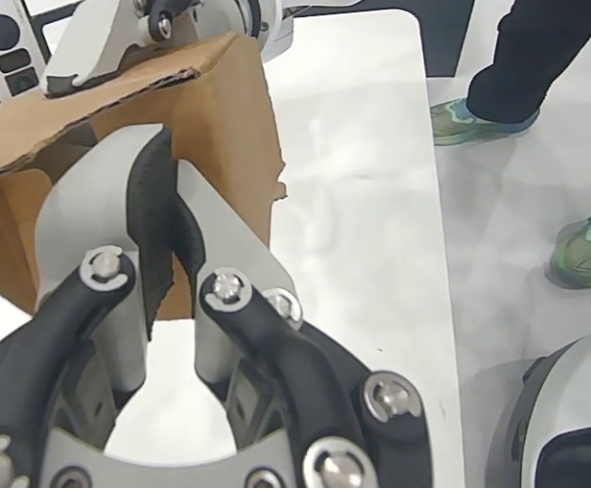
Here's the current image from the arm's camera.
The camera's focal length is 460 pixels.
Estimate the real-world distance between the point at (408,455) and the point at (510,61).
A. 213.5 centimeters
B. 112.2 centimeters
B. 112.2 centimeters
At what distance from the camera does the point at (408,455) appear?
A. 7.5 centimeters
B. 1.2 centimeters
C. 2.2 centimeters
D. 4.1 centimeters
A. 7.5 centimeters
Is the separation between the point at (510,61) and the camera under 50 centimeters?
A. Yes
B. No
B. No
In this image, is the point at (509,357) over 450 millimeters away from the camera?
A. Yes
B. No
A. Yes
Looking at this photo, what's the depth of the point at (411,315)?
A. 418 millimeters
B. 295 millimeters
A. 418 millimeters
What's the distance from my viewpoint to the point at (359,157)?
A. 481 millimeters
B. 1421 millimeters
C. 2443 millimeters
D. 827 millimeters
A. 481 millimeters
